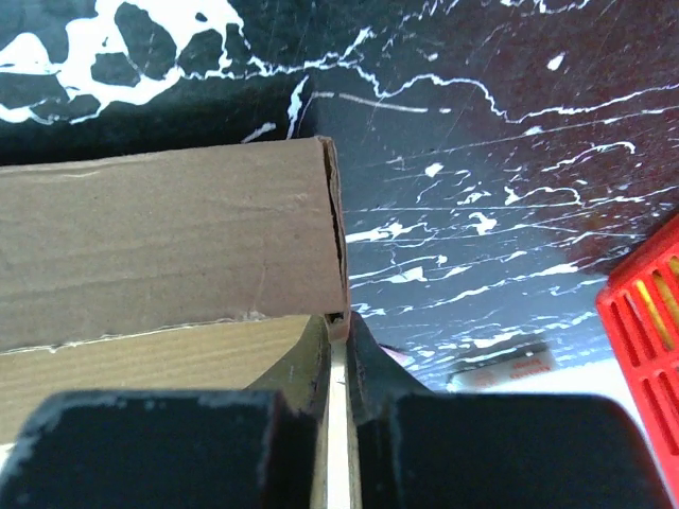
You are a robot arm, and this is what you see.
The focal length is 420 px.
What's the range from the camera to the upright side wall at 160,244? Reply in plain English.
Roughly 9.4 centimetres.

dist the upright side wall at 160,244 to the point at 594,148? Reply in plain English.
Straight line: 15.9 centimetres.

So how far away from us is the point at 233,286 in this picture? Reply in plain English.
The camera is 9.1 centimetres from the point at 233,286.

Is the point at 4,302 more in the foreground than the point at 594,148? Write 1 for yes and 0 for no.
1

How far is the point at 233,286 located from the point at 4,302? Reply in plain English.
They're about 4.9 centimetres apart.

